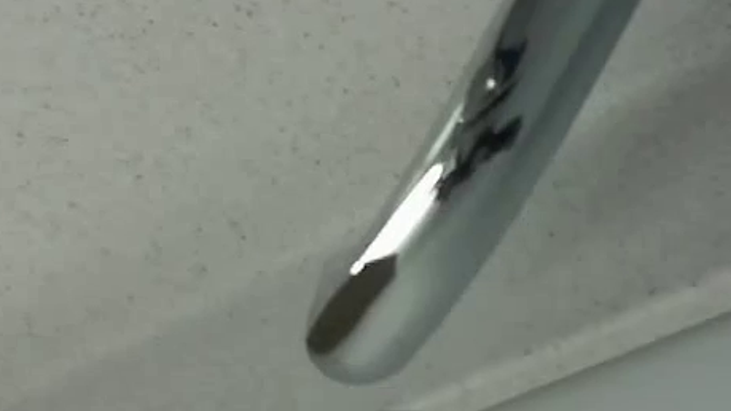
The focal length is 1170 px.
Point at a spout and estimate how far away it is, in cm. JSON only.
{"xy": [502, 107], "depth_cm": 24.3}
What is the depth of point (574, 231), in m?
0.355
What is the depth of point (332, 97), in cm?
38.7
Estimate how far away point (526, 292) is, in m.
0.347
